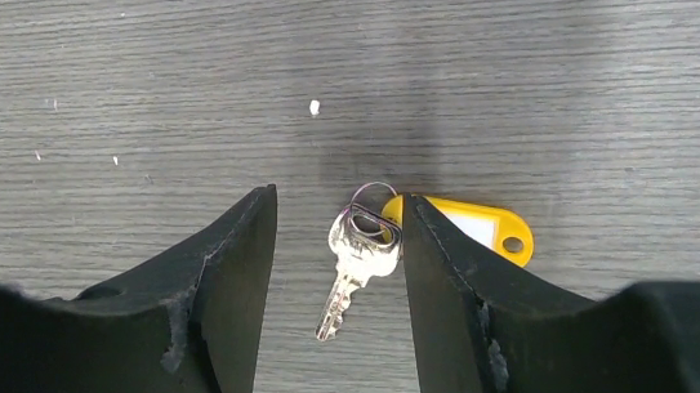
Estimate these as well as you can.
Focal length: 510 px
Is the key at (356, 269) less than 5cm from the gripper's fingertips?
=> Yep
